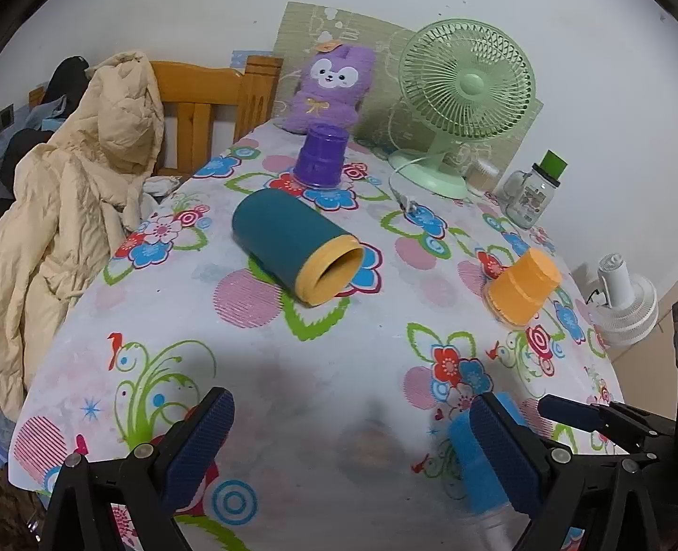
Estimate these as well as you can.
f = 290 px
[INFO] closest between pixel 288,73 and pixel 515,394: Pixel 515,394
[INFO] camera proximity pixel 400,206 vs pixel 444,477: Pixel 444,477
[INFO] pixel 368,212 z distance from camera: 36.9 centimetres
[INFO] pixel 430,219 observed depth: 40.7 centimetres
[INFO] pixel 380,201 depth value: 39.8 centimetres
